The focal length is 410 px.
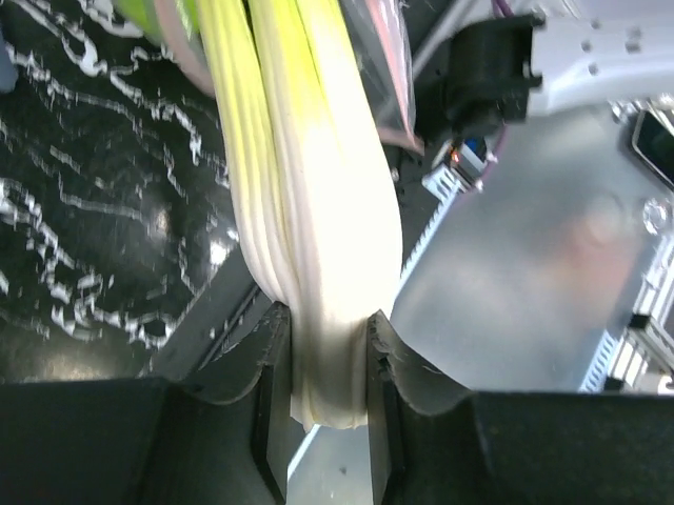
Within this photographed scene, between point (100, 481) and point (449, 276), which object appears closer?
point (100, 481)

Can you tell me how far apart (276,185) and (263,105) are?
0.026 meters

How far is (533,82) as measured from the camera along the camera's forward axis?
0.310 m

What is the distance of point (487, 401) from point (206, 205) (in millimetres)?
358

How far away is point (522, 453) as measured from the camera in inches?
1.35

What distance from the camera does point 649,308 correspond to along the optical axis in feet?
2.081

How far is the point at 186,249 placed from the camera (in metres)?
0.358

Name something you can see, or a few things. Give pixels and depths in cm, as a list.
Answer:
- long leek (305, 210): 12.4 cm

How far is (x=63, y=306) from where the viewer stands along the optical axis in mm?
320

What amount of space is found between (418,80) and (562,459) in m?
0.470

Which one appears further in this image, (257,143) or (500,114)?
(500,114)

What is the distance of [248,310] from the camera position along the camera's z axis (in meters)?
0.380

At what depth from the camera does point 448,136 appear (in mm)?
420

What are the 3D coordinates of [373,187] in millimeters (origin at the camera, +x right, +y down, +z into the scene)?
(11, -23, 135)

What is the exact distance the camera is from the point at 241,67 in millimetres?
127

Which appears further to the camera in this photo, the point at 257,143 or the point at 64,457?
the point at 257,143

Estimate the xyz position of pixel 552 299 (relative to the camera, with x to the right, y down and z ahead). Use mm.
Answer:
(286, 57, 545)

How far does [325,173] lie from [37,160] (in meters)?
0.297
